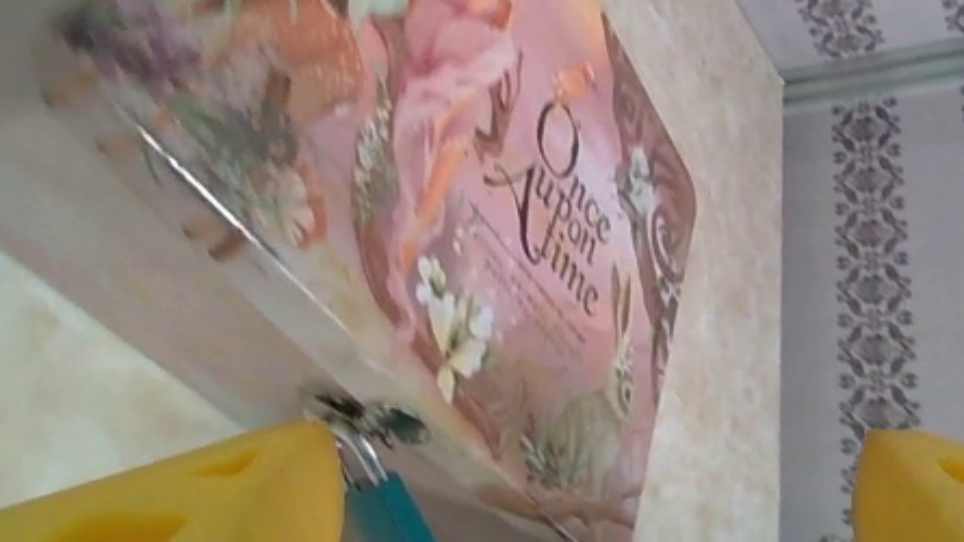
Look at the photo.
[request] Lateral avoidance of the tin located at (x=410, y=109): which direction should the gripper move?
[reply] right
[request] The tin located at (x=410, y=109) remains still. In the picture, must the silver shackle located at (x=362, y=456) travel down or up to get to it?
[reply] up
[request] Spatially speaking, is the gripper on the right-hand side of the silver shackle located at (x=362, y=456)?
[reply] yes
